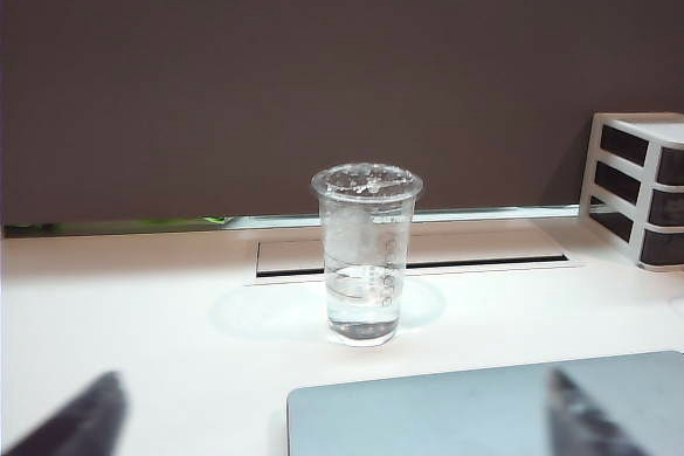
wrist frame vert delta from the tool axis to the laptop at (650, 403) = 25 centimetres down.
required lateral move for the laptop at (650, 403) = Right.
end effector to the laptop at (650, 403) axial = 19 centimetres.
